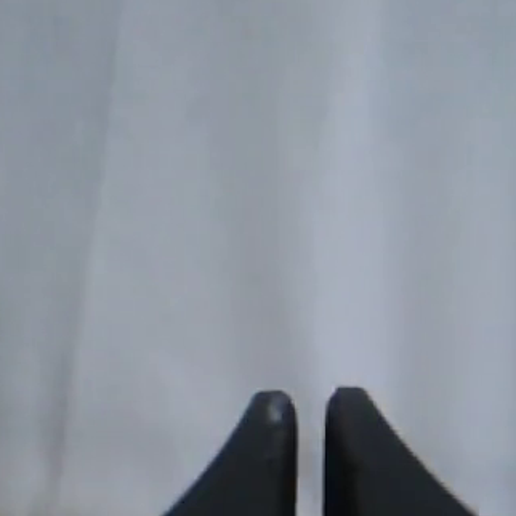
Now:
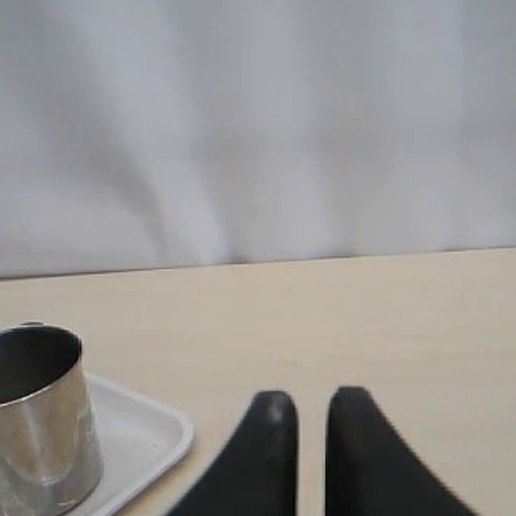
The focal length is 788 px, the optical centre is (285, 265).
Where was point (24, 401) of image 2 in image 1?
out of view
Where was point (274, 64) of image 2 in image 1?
[487, 389]
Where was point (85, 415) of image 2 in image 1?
out of view
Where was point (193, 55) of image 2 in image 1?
[408, 367]
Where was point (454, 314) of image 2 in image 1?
out of view
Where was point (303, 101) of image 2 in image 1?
[511, 429]
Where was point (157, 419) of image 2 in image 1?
out of view
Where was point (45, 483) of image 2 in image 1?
out of view
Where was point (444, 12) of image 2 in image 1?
out of view
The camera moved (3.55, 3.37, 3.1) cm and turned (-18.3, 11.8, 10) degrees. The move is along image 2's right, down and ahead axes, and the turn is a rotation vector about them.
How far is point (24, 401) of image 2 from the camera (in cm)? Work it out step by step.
Same point in image 1: out of view, so can't triangulate
Estimated depth ≈ 39.5 cm
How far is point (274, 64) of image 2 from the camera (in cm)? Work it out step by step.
Same point in image 1: (487, 389)
Lens distortion: small
Corrected for the turn = (487, 389) rotated by (18.3, -11.8, -10) degrees = (317, 113)
Parallax in y = 113 - 64 = 49 px
Pixels from centre = 113 - 265 = -152 px
Depth = (focal length · move down - pixels from centre · move ahead) / parallax = (788 · 3.37 - (-152) · 3.1) / 49 = (2655.56 - (-471.2)) / 49 = 3126.76 / 49 = 63.8 cm
